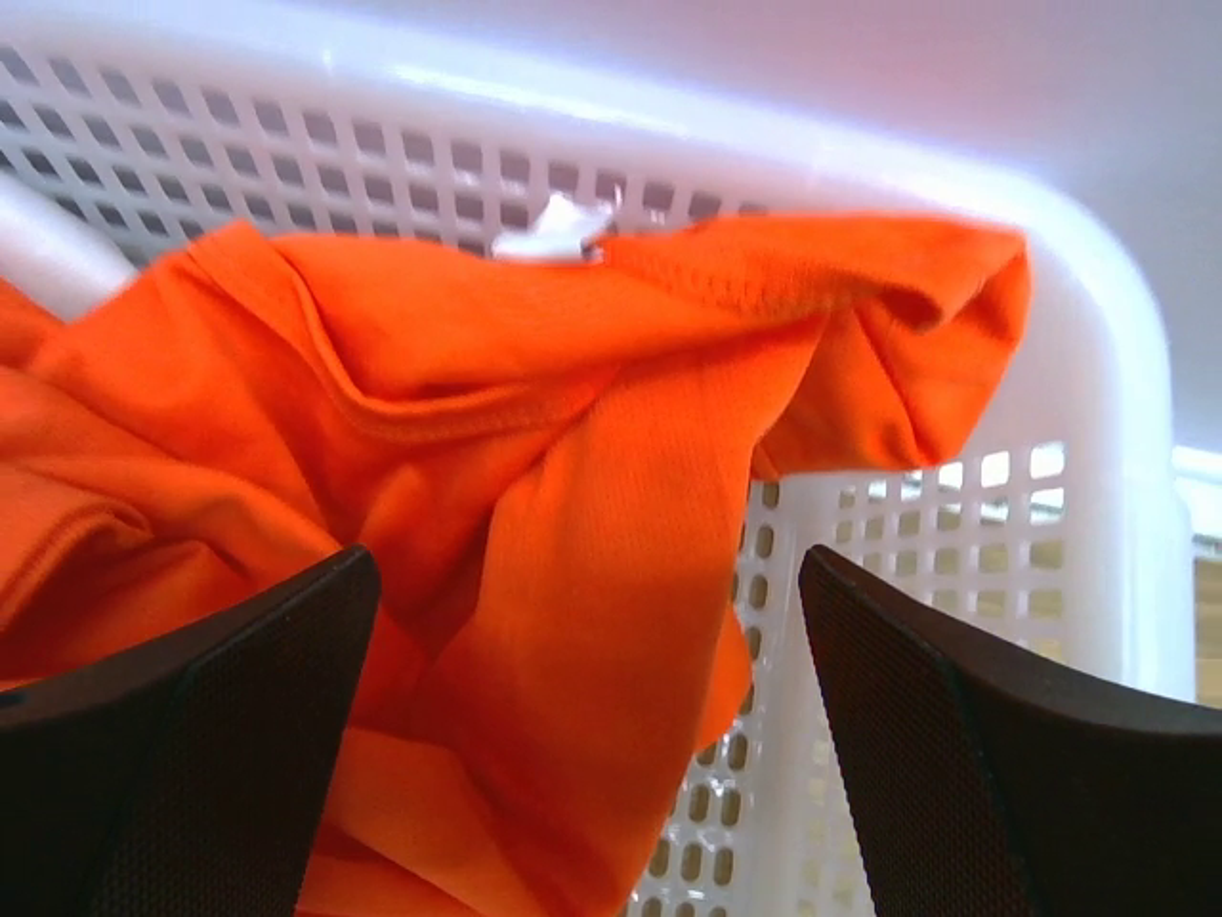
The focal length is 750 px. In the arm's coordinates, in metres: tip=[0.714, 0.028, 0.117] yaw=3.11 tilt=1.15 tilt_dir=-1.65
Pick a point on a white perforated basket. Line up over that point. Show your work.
White perforated basket: at (172, 123)
Going straight down, the gripper lands at: (584, 561)
Offset right in the image: about -0.088 m
Offset up in the image: about 0.090 m
Image right, in the arm's axes = (cos(yaw), sin(yaw)) = (cos(3.11), sin(3.11)) = (-1.000, 0.032)
Image up, in the arm's axes = (-sin(yaw), cos(yaw)) = (-0.032, -1.000)
Move = offset right * image right + offset up * image up = -0.088 * (-1.000, 0.032) + 0.090 * (-0.032, -1.000) = (0.085, -0.093) m
Target = tip + move = (0.714, 0.028) + (0.085, -0.093) = (0.799, -0.065) m
Distance to move = sqrt(0.085^2 + (-0.093)^2) = 0.126 m
Lined up before the move (within 0.02 m)? 0.126 >= 0.02, so no
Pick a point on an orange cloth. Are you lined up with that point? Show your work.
Orange cloth: at (541, 438)
Going straight down, the gripper lands at: (584, 561)
Offset right in the image: about -0.009 m
Offset up in the image: about 0.025 m
Image right, in the arm's axes = (cos(yaw), sin(yaw)) = (cos(3.11), sin(3.11)) = (-1.000, 0.032)
Image up, in the arm's axes = (-sin(yaw), cos(yaw)) = (-0.032, -1.000)
Move = offset right * image right + offset up * image up = -0.009 * (-1.000, 0.032) + 0.025 * (-0.032, -1.000) = (0.008, -0.025) m
Target = tip + move = (0.714, 0.028) + (0.008, -0.025) = (0.722, 0.003) m
Distance to move = sqrt(0.008^2 + (-0.025)^2) = 0.026 m
Lined up (within 0.02 m)? 0.026 >= 0.02, so no
